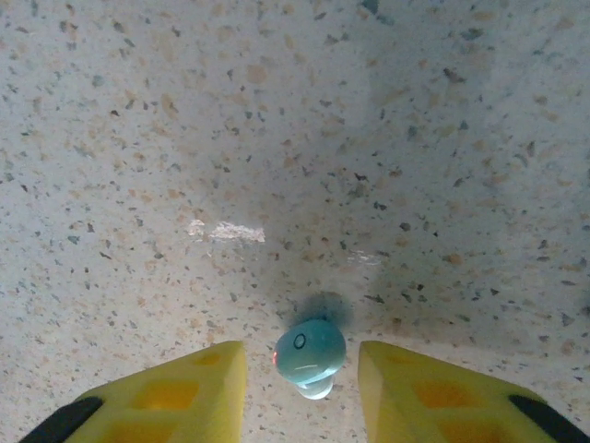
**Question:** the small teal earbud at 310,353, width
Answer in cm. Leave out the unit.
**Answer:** 1.9

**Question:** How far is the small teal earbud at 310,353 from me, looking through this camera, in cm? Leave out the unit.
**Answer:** 9.5

